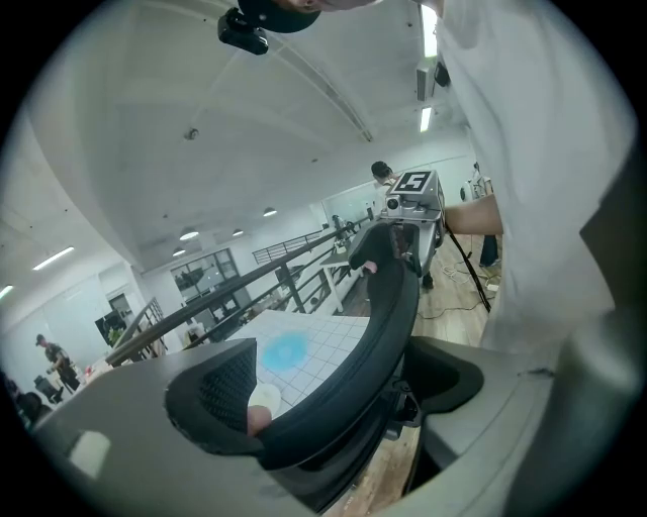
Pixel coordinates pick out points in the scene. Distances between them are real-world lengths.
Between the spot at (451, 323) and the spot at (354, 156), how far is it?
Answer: 5.21m
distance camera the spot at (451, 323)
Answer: 1.17m
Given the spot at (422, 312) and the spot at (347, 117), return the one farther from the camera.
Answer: The spot at (347, 117)
